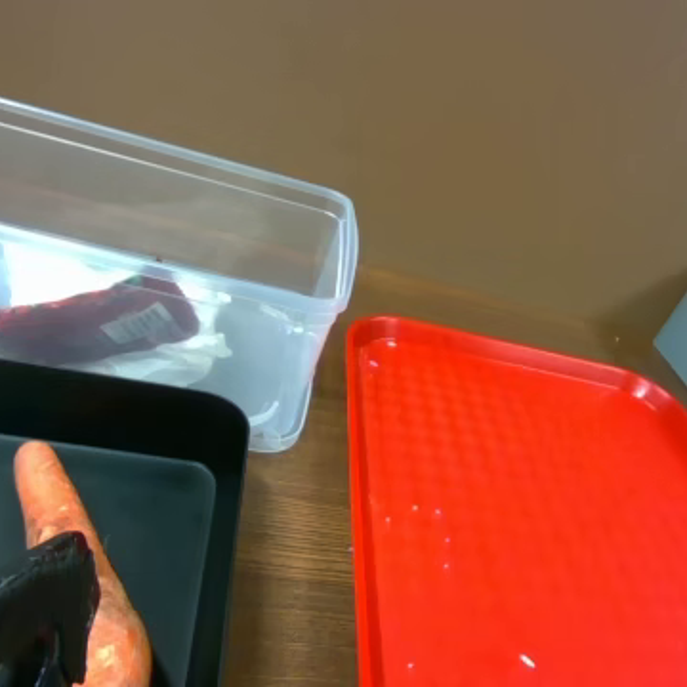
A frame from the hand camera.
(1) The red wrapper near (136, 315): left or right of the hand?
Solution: I'm going with left.
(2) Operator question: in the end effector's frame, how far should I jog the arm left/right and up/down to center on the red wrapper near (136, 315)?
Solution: You'd move 5.0 inches to the left and 1.8 inches down.
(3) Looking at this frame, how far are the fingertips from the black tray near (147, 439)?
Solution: My estimate: 10.3 inches.
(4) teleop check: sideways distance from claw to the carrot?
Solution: Something like 5.5 inches to the left.
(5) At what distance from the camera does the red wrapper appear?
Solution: That's 11.8 inches.
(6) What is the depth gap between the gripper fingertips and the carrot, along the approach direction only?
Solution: Roughly 4.8 inches ahead of the tips.
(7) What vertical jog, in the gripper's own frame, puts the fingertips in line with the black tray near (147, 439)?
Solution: The up/down move of the end effector in its own frame that lines it up with the black tray near (147, 439) is 4.4 inches down.
